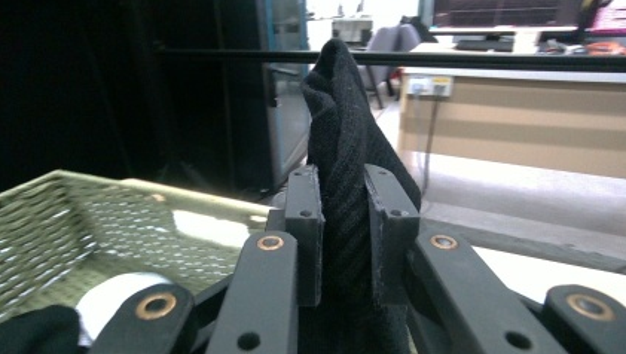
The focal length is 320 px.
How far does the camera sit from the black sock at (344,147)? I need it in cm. That's 10.8 cm.
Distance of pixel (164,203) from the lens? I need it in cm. 29.2 cm.
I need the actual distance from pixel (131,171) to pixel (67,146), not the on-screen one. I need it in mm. It comes to 297 mm.
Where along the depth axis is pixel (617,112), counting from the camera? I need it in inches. 44.1 in, roughly.
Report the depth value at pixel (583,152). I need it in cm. Looks like 120.4 cm.
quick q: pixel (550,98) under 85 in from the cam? Yes
